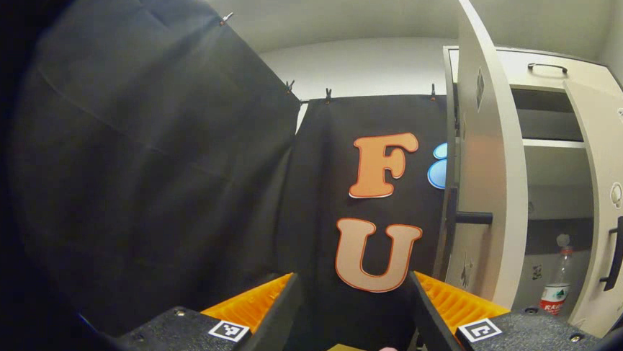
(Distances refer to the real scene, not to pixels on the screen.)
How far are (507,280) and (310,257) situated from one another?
2.765 feet

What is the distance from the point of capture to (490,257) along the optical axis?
9.0cm

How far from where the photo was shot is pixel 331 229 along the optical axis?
2.802 ft

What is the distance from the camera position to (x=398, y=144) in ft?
2.743

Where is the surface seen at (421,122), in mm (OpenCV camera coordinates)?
(431, -240, 813)

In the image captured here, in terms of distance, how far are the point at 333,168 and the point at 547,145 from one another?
76.1 centimetres

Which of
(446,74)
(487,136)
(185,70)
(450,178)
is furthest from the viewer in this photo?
(185,70)

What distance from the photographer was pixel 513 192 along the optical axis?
0.264ft

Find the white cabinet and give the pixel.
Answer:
(546, 69)

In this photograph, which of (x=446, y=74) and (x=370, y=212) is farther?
(x=370, y=212)

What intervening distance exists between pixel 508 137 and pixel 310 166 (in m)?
0.888

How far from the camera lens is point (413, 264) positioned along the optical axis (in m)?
0.680

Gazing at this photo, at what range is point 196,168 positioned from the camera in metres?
0.602

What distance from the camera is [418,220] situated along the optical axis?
0.716m

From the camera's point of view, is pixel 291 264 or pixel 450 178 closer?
pixel 450 178

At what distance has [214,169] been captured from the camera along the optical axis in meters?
0.658

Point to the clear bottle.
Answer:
(556, 279)

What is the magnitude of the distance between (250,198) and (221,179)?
5.55 inches

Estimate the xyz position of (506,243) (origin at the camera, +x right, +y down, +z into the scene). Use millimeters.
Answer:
(88, 39, 74)
